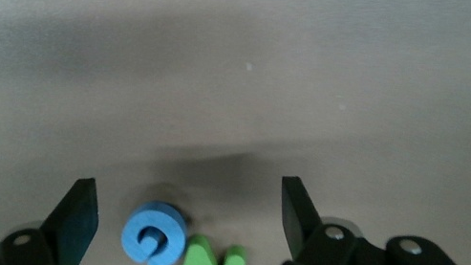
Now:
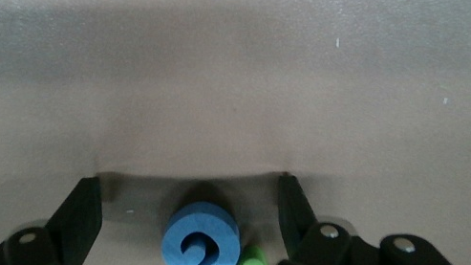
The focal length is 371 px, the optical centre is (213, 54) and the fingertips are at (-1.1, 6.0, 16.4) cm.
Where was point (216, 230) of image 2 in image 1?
[165, 224]
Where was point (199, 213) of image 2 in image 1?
[150, 211]
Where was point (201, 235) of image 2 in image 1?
[153, 228]
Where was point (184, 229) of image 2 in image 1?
[140, 223]
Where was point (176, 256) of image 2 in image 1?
[133, 246]
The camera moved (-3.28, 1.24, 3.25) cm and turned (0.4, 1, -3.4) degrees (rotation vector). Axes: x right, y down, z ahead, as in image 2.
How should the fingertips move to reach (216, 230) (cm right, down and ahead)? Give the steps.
In image 1: (165, 224)
Lens distortion: small
With the camera's turn undone = (165, 224) rotated by (-0.4, -1, 3.4) degrees = (148, 224)
Disparity in x = 148 - 216 = -68 px
Pixels from centre = 148 - 213 = -65 px
Depth = (focal length * move right - pixels from centre * move ahead) / disparity = (371 * (-3.28) - (-65) * 3.25) / (-68) = (-1216.88 - (-211.25)) / (-68) = -1005.63 / (-68) = 14.8 cm
Right of the camera = (x - centre x) * depth / focal length = (216 - 213) * 14.8 / 371 = 0.1 cm
Down from the camera = (y - centre y) * depth / focal length = (230 - 54) * 14.8 / 371 = 7.0 cm
From the fingertips = (right, down, depth) - fingertips = (0.1, 7.0, 14.8) - (-1.1, 6.0, 16.4) = (1.2, 1.0, -1.6) cm
Would the fingertips close on that exact spot? yes
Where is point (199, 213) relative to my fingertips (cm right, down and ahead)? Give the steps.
In image 1: (150, 211)
Lens distortion: small
With the camera's turn undone = (150, 211) rotated by (-0.4, -1, 3.4) degrees = (134, 210)
Disparity in x = 134 - 199 = -65 px
Pixels from centre = 134 - 213 = -79 px
Depth = (focal length * move right - pixels from centre * move ahead) / disparity = (371 * (-3.28) - (-79) * 3.25) / (-65) = (-1216.88 - (-256.75)) / (-65) = -960.13 / (-65) = 14.8 cm
Right of the camera = (x - centre x) * depth / focal length = (199 - 213) * 14.8 / 371 = -0.6 cm
Down from the camera = (y - centre y) * depth / focal length = (213 - 54) * 14.8 / 371 = 6.3 cm
From the fingertips = (right, down, depth) - fingertips = (-0.6, 6.3, 14.8) - (-1.1, 6.0, 16.4) = (0.5, 0.3, -1.6) cm
Would the fingertips close on that exact spot? yes
